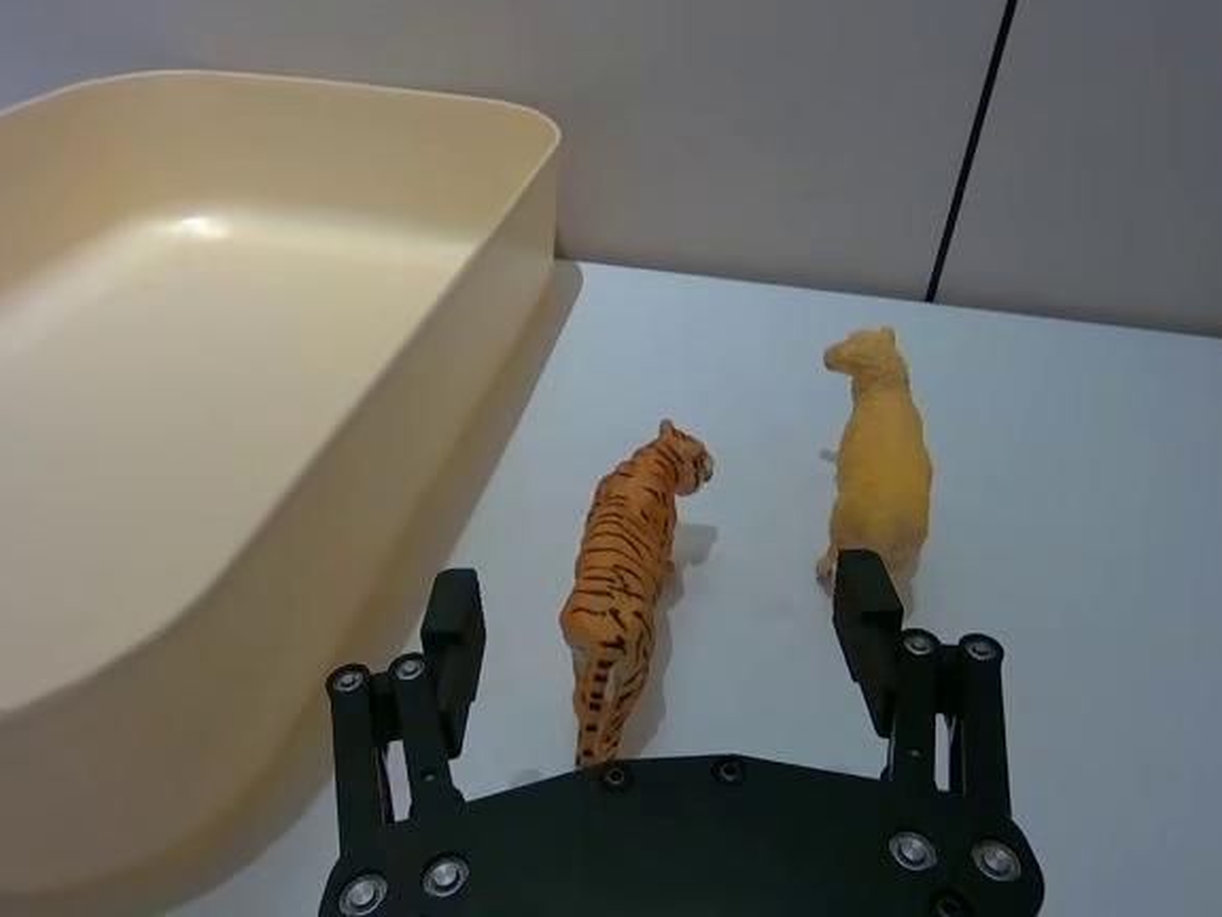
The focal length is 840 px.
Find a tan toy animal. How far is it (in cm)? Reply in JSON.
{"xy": [879, 514], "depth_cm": 23.9}
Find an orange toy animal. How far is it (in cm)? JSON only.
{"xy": [624, 565], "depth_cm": 22.1}
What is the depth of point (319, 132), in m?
0.417
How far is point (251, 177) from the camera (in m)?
0.436
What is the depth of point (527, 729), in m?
0.241
